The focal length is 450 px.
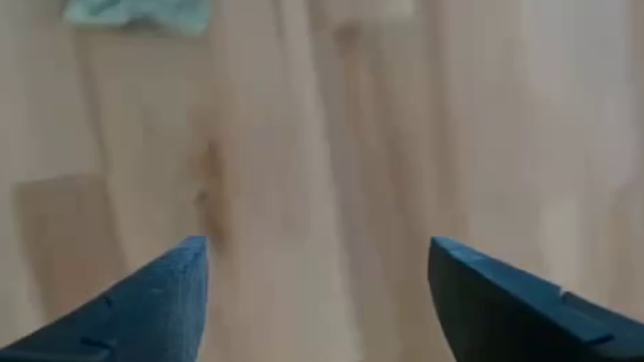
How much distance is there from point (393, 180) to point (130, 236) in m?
0.11

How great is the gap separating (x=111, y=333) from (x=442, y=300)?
0.227 ft

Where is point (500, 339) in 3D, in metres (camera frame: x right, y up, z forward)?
(0.031, -0.027, 0.081)

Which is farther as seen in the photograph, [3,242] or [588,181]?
[588,181]

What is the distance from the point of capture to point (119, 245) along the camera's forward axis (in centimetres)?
17.8

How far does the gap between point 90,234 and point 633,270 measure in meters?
0.23

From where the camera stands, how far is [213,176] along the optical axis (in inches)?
7.11

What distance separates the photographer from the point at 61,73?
168 millimetres

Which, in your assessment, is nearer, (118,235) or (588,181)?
(118,235)

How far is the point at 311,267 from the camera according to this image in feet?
0.62

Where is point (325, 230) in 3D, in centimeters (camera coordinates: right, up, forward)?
(0.1, -2.1, 18.9)

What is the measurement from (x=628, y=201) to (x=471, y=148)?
0.07 m

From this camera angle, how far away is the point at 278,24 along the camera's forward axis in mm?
178

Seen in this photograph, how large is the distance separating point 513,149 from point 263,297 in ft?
0.40

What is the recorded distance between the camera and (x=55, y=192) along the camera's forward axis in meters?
0.17

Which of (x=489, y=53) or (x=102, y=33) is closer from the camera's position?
(x=102, y=33)

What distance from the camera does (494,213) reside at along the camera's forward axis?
19.7 cm

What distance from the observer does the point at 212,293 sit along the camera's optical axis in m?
0.19

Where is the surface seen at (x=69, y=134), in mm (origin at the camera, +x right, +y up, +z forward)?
(-102, 19, 171)

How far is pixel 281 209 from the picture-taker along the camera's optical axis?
186mm

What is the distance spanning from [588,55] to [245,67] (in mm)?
142
